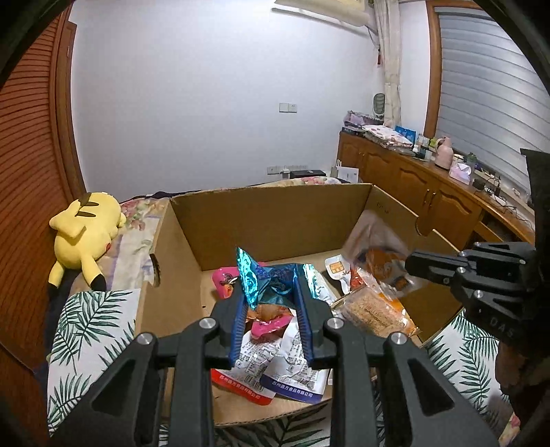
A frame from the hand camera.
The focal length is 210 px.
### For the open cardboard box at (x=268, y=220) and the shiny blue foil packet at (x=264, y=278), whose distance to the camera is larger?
The open cardboard box

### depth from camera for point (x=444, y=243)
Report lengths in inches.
~7.5 in

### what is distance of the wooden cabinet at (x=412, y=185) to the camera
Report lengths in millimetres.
~1261 mm

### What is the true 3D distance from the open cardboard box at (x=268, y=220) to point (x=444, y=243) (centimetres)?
~23.6 cm

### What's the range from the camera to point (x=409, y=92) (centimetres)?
~134.7 cm

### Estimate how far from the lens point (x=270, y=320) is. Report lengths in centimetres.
~21.9 cm

